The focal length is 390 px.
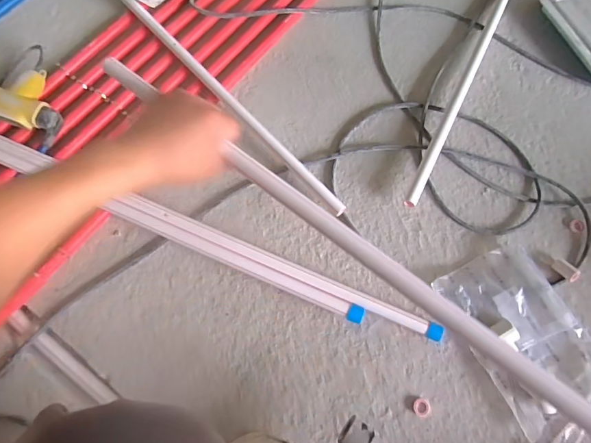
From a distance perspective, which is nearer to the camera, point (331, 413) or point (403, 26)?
point (331, 413)

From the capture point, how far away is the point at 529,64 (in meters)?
0.666

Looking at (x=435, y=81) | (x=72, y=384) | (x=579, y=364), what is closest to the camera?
(x=579, y=364)

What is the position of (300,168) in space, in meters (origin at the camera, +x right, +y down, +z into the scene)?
(0.012, -0.085, 0.608)

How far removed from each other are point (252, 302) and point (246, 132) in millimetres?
276

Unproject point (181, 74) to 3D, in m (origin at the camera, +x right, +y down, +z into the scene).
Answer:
(-0.201, -0.265, 0.702)

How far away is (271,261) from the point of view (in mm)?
601

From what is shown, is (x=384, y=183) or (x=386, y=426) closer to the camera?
(x=386, y=426)

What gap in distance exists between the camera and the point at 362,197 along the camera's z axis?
0.627 meters

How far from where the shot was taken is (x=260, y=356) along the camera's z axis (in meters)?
0.576

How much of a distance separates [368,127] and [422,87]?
12.7cm

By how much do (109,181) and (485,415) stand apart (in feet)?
1.779

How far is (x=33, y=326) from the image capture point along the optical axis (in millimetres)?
615

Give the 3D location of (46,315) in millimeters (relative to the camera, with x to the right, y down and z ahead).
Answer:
(-352, 131, 618)

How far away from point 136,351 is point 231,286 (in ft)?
0.497

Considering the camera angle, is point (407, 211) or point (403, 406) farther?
point (407, 211)

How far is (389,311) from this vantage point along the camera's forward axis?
1.881 ft

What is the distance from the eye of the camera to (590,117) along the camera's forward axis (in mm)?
630

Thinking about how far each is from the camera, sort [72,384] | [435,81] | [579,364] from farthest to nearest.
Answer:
1. [435,81]
2. [72,384]
3. [579,364]

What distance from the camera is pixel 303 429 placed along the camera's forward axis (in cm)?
54.3

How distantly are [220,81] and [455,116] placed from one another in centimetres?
42.0

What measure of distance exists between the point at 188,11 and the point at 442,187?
1.895ft

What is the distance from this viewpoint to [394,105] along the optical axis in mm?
660
